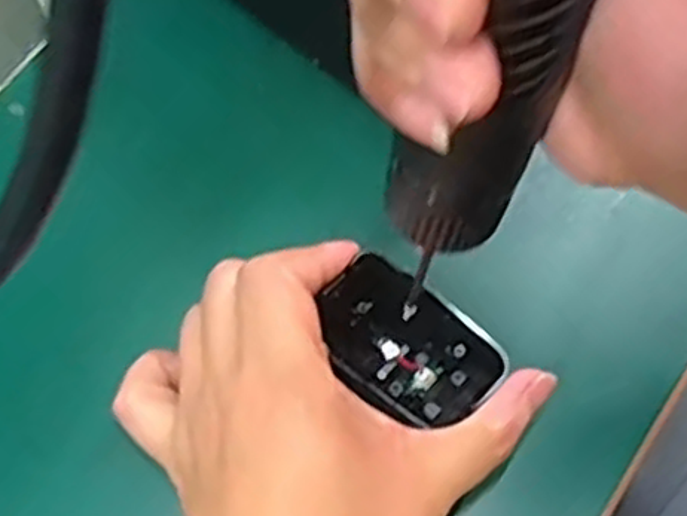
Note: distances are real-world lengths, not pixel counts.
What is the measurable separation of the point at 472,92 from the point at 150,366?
0.20m

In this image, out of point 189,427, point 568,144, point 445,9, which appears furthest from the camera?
point 189,427

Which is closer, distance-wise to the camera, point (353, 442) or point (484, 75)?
point (484, 75)

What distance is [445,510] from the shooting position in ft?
1.00

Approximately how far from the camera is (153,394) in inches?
13.46

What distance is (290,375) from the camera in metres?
0.29

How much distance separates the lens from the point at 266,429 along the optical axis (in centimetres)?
29.4

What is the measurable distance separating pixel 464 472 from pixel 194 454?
9.1 cm

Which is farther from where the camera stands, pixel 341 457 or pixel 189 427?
pixel 189 427

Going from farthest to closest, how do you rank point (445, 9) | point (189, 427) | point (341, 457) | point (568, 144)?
point (189, 427)
point (341, 457)
point (568, 144)
point (445, 9)

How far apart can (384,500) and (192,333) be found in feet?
0.31

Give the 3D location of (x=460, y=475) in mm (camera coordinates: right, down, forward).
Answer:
(39, 72, 309)

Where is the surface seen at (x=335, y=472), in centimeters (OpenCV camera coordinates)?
(-0.3, 6.6, 28.9)

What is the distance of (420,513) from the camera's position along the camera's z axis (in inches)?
11.82

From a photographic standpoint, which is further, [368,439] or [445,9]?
[368,439]

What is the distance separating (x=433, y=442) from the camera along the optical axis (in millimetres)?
308

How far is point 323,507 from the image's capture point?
0.933 feet

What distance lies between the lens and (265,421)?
29.5 centimetres

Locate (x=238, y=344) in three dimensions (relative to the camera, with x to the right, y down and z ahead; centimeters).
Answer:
(-3.5, 2.8, 31.0)

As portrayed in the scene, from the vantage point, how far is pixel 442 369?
1.141 feet

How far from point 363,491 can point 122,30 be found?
247 mm

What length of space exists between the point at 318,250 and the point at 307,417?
0.07 m

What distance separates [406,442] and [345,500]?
30mm
